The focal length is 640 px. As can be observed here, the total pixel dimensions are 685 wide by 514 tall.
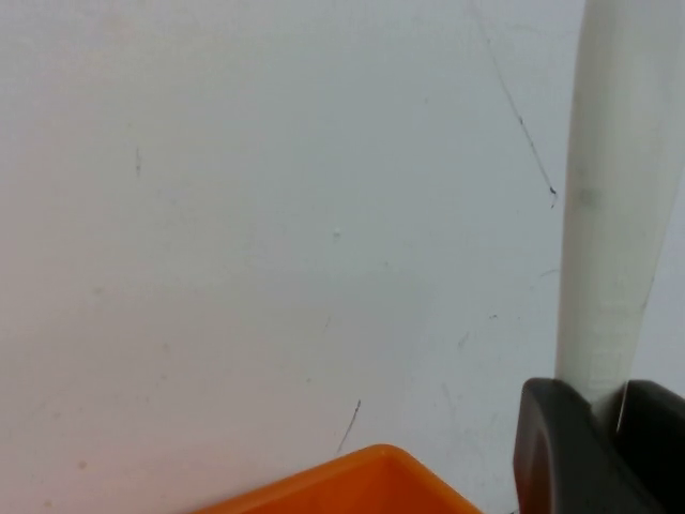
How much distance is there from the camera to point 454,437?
0.389 m

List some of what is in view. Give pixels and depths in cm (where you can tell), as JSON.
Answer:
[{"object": "holder", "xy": [364, 482], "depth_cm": 25.6}, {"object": "knife", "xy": [615, 214]}]

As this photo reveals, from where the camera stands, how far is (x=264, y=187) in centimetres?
23.1

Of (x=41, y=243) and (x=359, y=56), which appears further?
(x=359, y=56)

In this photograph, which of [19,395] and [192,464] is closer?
[19,395]

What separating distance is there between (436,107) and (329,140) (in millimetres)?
52

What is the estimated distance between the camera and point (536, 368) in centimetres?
40.4

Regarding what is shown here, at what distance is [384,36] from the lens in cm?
23.5

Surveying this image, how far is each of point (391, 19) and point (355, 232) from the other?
84 mm

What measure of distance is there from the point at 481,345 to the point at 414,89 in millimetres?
164

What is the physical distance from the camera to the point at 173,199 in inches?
8.32

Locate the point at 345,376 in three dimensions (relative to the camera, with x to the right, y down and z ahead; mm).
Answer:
(3, 51, 300)

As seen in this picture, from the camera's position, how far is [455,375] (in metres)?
0.361

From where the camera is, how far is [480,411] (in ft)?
1.300

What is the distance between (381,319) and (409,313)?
0.058 feet

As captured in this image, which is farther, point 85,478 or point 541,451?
point 85,478

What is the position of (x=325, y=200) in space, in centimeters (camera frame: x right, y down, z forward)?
(-0.5, -2.6, 25.2)

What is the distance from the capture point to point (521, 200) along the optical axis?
32.1cm
